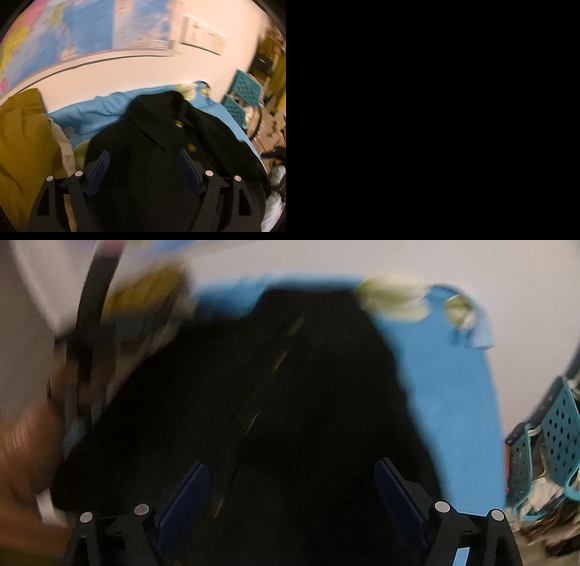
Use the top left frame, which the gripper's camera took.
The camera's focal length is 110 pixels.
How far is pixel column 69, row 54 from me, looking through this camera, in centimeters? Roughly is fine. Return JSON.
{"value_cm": 12}
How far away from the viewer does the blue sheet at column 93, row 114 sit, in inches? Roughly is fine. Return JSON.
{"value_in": 8}
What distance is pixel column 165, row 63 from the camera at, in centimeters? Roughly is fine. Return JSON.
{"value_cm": 23}
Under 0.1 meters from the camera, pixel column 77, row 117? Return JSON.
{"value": false}
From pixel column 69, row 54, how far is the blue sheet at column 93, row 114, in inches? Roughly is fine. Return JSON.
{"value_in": 5}
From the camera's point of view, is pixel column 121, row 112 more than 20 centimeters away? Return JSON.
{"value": true}
